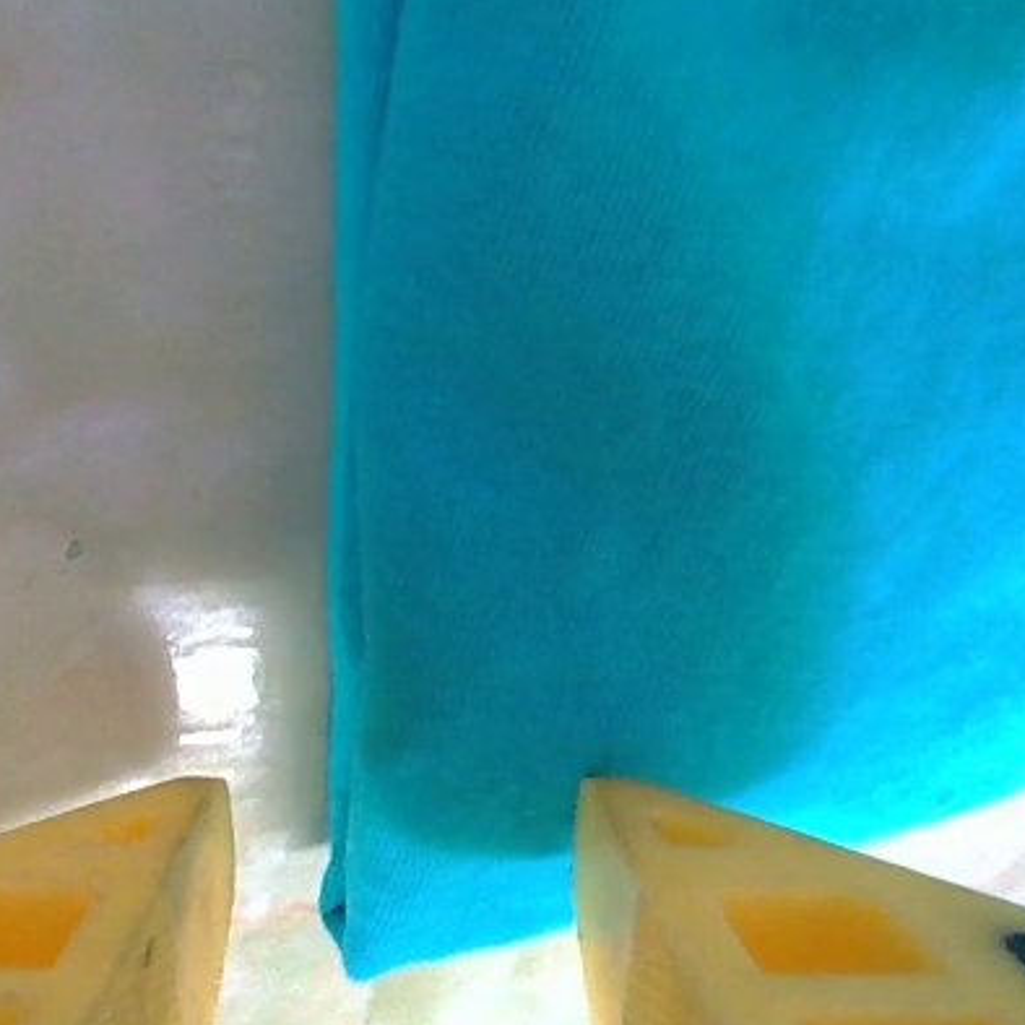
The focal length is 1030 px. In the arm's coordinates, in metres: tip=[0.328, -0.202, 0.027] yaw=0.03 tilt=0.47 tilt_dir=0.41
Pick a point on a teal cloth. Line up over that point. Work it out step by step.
Teal cloth: at (781, 474)
Where the gripper would land: (384, 743)
Offset right in the picture ≈ 0.050 m
Offset up in the picture ≈ 0.020 m
Picture right, in the arm's axes = (cos(yaw), sin(yaw)) = (cos(0.03), sin(0.03)) = (1.000, 0.030)
Picture up, in the arm's axes = (-sin(yaw), cos(yaw)) = (-0.030, 1.000)
Move = offset right * picture right + offset up * picture up = 0.050 * (1.000, 0.030) + 0.020 * (-0.030, 1.000) = (0.049, 0.022) m
Goal = tip + move = (0.328, -0.202) + (0.049, 0.022) = (0.377, -0.180) m
Length of the move = sqrt(0.049^2 + 0.022^2) = 0.054 m
Lined up already (within 0.02 m)? 0.054 >= 0.02, so no
